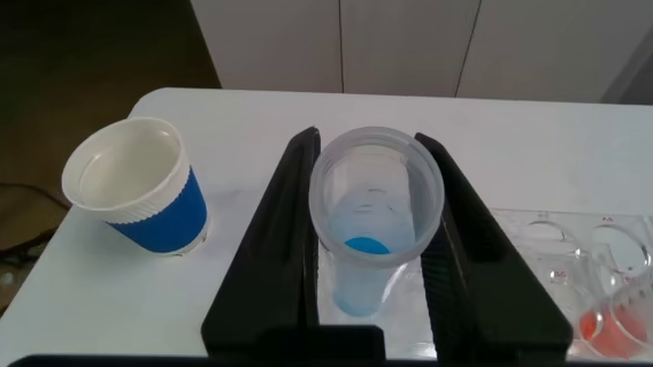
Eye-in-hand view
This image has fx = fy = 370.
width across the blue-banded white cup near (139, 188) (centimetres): 10.4
